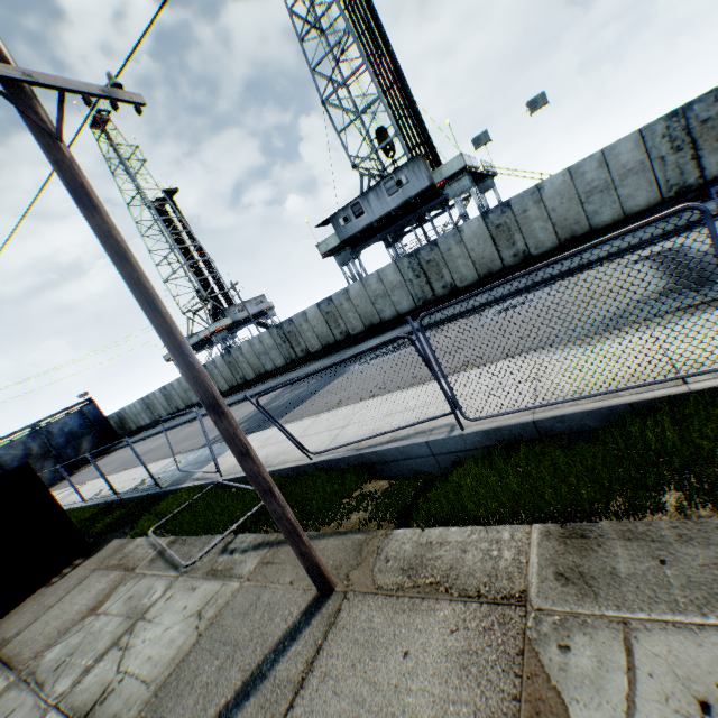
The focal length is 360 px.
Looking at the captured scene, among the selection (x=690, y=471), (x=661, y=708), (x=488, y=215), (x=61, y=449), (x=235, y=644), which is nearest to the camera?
(x=661, y=708)

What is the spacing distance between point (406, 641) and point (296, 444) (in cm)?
530

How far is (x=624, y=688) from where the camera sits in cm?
229

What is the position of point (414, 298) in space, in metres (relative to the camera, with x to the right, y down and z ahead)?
(3.09, -3.34, 19.97)

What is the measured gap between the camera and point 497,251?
56.4 feet

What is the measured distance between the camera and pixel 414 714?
2713 millimetres

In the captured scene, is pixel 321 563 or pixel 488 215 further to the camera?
pixel 488 215

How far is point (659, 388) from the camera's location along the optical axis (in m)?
4.79

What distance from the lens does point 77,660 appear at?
5496 mm

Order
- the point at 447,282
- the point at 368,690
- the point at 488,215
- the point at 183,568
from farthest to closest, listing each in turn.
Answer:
the point at 447,282 → the point at 488,215 → the point at 183,568 → the point at 368,690

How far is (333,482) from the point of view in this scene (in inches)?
276

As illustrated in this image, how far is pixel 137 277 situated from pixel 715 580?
540cm

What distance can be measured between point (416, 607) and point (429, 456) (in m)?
3.29

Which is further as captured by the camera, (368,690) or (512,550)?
(512,550)

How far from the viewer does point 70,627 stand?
6.57m

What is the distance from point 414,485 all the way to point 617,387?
329cm

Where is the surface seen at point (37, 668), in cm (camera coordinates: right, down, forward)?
(-523, 503, 584)

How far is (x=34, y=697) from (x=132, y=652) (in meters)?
1.70

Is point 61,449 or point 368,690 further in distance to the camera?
point 61,449

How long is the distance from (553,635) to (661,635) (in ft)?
2.25

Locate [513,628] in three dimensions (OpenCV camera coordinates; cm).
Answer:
(126, 220, 293)

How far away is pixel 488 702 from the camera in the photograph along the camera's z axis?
2559mm

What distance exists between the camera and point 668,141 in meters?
13.2
